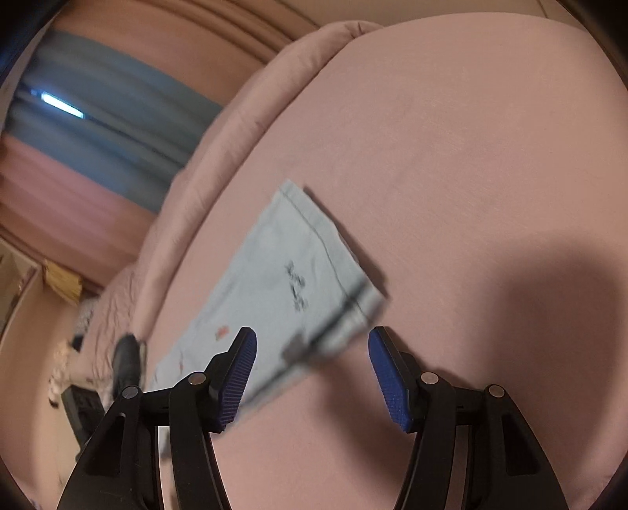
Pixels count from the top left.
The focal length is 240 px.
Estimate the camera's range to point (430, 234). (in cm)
I'd estimate 10.4 centimetres.

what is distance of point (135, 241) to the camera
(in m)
About 1.196 metres from the camera.

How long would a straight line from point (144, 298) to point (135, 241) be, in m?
Roughly 0.881 metres in a straight line.

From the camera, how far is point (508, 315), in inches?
Depth: 2.6 inches.

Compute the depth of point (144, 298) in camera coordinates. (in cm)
That's 59.4 centimetres.

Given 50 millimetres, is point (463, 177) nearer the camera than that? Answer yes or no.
No.

